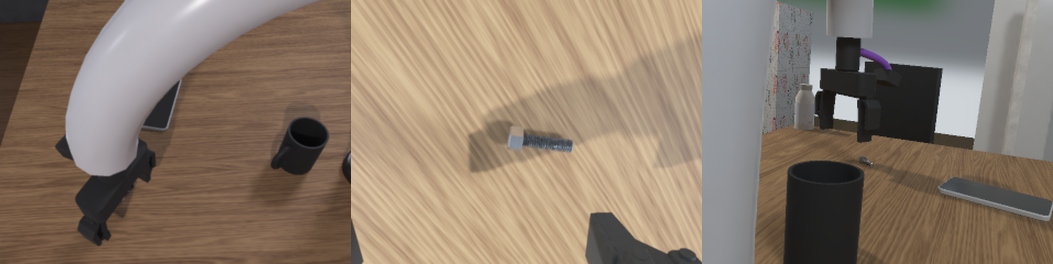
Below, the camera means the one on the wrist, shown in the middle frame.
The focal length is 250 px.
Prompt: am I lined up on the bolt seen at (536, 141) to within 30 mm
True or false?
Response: False.

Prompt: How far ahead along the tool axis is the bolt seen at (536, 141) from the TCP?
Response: 42 mm.

